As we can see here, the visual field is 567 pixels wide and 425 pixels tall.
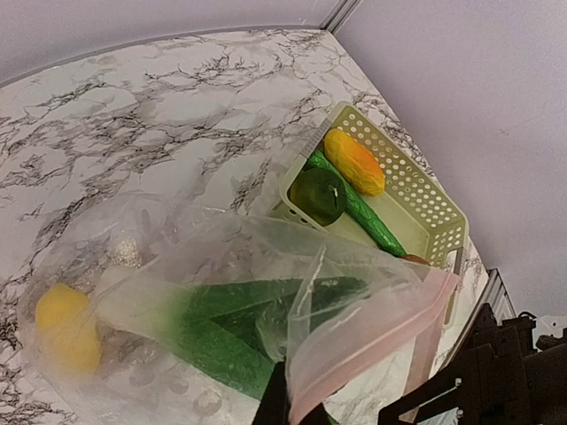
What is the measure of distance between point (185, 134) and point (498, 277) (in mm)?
730

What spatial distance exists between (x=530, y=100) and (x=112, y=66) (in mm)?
716

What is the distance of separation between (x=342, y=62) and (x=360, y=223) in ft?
1.27

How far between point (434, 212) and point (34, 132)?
1.985 feet

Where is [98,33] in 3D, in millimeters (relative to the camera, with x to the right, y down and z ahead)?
(-286, -279, 327)

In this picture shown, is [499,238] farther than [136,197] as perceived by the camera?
Yes

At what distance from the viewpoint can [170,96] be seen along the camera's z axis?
371 millimetres

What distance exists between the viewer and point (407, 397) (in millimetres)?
169

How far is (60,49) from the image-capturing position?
0.30m

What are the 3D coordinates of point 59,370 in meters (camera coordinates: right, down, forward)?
(-0.222, 0.147, 0.205)

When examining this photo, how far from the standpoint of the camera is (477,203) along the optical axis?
57.9 cm

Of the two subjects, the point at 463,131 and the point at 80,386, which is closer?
the point at 80,386

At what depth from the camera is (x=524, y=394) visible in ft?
0.33

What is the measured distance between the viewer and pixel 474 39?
436 millimetres

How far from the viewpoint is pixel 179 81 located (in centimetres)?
38.6

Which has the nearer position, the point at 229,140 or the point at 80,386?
the point at 80,386

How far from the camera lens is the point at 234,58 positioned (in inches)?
17.71

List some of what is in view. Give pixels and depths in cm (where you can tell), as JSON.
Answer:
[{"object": "long leafy vegetable", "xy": [221, 329]}, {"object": "yellow round fruit", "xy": [66, 329], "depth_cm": 20.6}, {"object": "pink zipper strip", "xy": [381, 329]}, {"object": "long green vegetable", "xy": [368, 221], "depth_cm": 41.8}]
